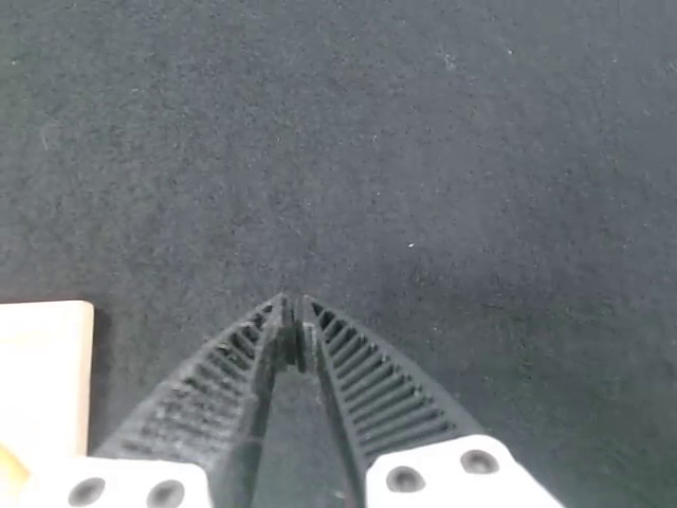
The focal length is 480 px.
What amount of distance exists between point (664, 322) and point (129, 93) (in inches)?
8.76

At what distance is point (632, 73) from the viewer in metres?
0.206

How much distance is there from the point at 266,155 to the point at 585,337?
0.136 meters

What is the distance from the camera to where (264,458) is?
0.160m

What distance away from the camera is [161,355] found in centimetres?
16.6

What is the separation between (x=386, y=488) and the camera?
7.3 centimetres

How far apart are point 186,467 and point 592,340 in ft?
0.497

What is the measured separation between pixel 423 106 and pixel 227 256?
10.0 centimetres

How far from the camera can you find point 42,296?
0.171 m

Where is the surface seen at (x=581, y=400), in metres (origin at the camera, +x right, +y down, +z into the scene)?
(0.086, 0.053, 0.167)

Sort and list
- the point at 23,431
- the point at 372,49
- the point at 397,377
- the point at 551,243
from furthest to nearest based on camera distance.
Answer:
the point at 372,49
the point at 551,243
the point at 23,431
the point at 397,377

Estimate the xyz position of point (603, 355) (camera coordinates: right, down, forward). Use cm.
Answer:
(9.6, 3.9, 17.2)

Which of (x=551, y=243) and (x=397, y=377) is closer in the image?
(x=397, y=377)

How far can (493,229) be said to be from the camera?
184 millimetres

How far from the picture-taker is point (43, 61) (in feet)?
0.649

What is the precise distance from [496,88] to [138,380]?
7.03 inches

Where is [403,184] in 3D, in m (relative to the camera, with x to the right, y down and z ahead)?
(0.028, -0.024, 0.188)

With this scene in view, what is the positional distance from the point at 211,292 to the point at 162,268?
2.0cm

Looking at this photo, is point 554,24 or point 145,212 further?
point 554,24

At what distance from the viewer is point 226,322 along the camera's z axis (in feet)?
0.558

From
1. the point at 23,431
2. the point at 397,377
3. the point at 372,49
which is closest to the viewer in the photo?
the point at 397,377

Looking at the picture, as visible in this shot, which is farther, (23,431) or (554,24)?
(554,24)

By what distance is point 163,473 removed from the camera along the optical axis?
7.4 centimetres
